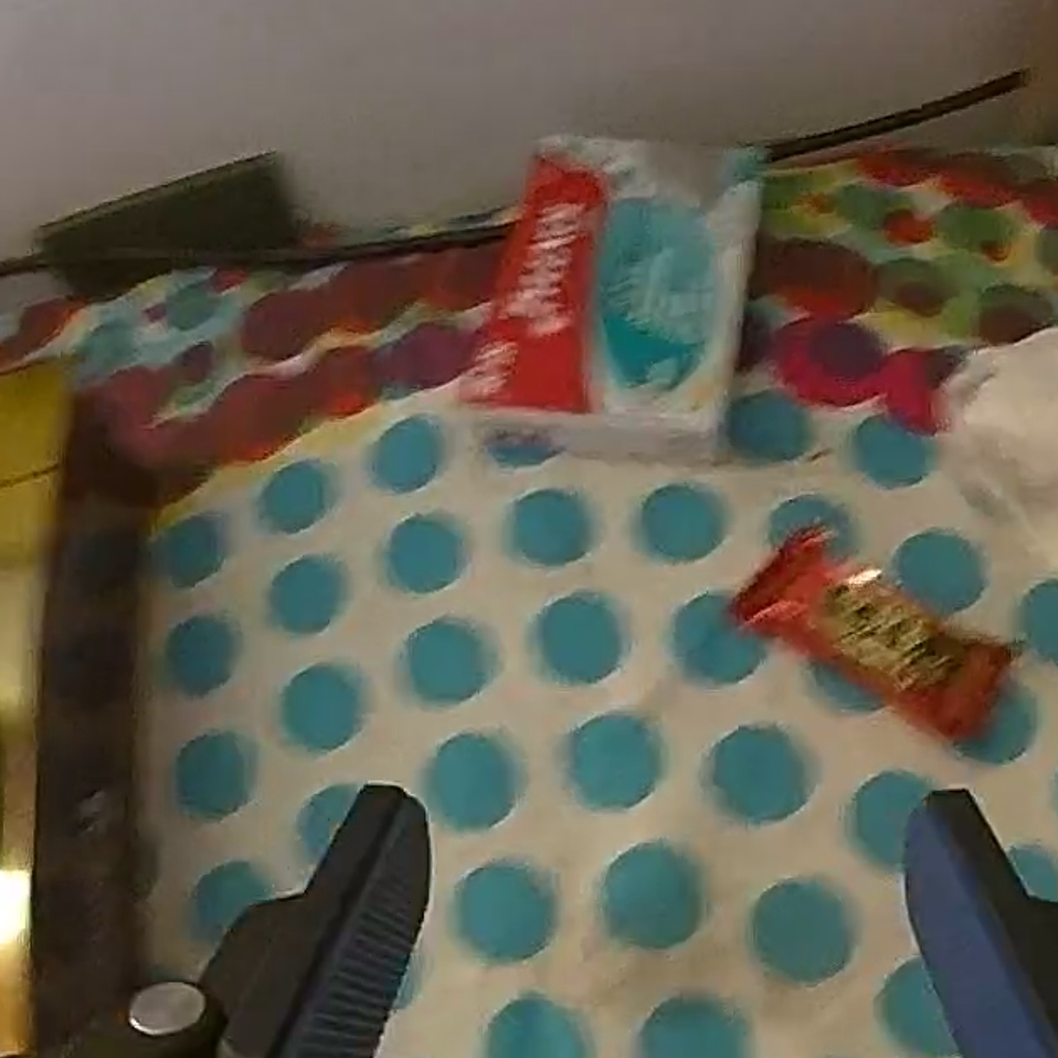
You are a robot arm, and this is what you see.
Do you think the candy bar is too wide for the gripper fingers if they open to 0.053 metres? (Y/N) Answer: N.
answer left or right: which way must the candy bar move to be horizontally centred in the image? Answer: Left.
